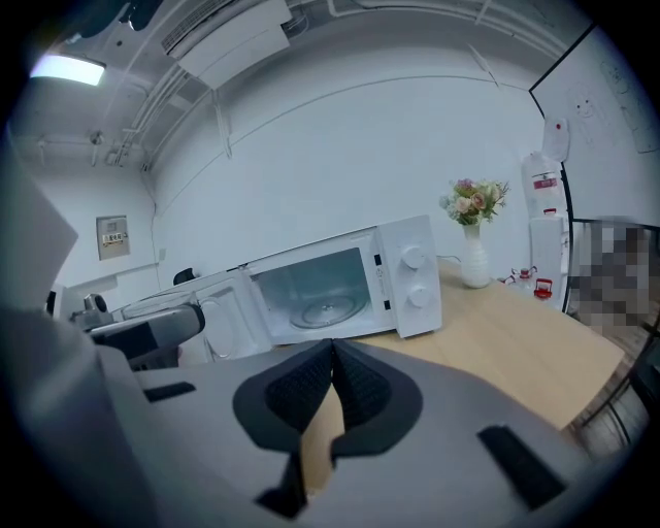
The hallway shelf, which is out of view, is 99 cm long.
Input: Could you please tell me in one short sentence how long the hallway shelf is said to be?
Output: The hallway shelf is 99 cm long.
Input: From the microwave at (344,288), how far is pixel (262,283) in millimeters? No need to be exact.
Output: From the microwave at (344,288) to pixel (262,283) it is 314 mm.
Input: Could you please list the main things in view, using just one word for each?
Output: Microwave, flowers, vase, table, gripper, wall
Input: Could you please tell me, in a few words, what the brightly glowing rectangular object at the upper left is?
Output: A ceiling light
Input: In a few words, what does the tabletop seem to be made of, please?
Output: Light-coloured wood
